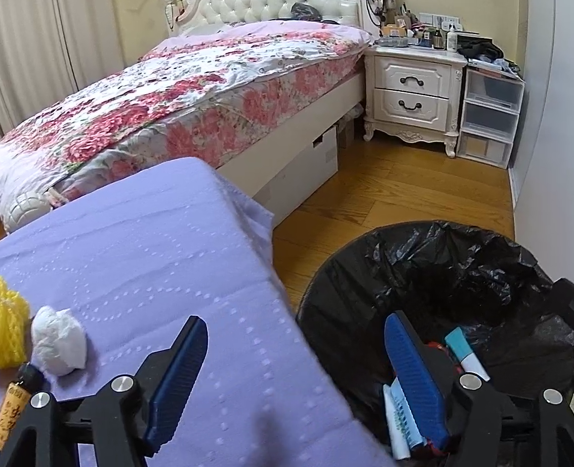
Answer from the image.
### Which of the white nightstand at 413,94 or the floral cover at 200,94 is the shorter distance from the camera?
floral cover

### How far back from the lens is the bin at 393,241? Give it in mm. Leave out the unit.
320

### How far is the white crumpled tissue at 58,348 from where the picture was taken? Give it in mm. Leave out the unit.
140

### Of the table at 170,256 and the point at 38,169, which has the smaller depth?
table at 170,256

### Along the viewing direction, how far away is the point at 452,29? Give it in mm. Leave out the unit.
1304

### Checking: how far is the point at 156,303 from my camera right now? Give it in mm. Leave out the unit.
188

### Where along the depth axis is the point at 376,100, counting from the camera? Give it in mm. Leave out the unit.
1528

### Is the point at 67,392 out past 300 mm from the camera?
No

